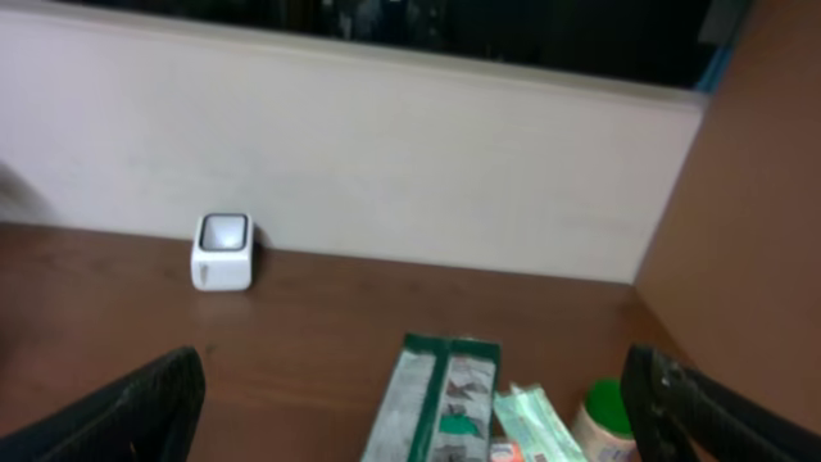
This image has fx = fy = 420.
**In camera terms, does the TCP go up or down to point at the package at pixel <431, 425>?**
Down

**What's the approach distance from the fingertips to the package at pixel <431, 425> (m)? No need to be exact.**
0.26m

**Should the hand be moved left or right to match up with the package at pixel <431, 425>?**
Right

